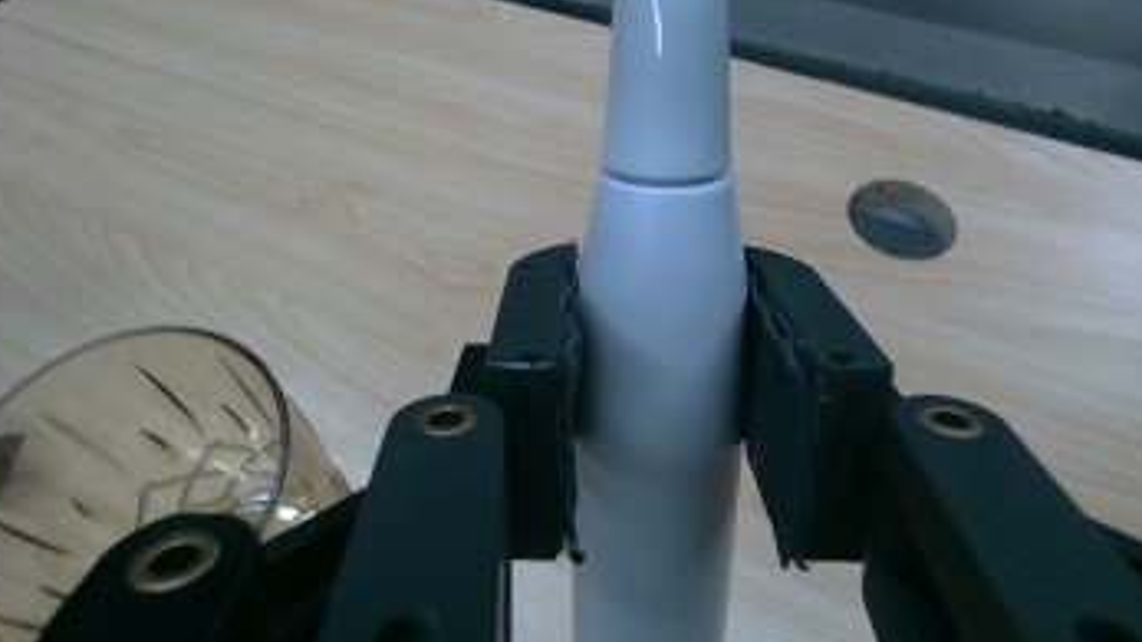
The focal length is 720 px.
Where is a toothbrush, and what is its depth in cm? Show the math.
Location: (656, 261)
Edges: (580, 258), (741, 261)
Apparent span = sqrt((741 - 580)^2 + (261 - 258)^2) = 161 px
Physical span ≈ 2.0 cm
Distance from the camera = focal length * physical span / apparent span = 720 * 2.0 / 161 = 8.9 cm
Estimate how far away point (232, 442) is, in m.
0.213
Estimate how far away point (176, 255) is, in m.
0.322
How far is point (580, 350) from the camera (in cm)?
9.0
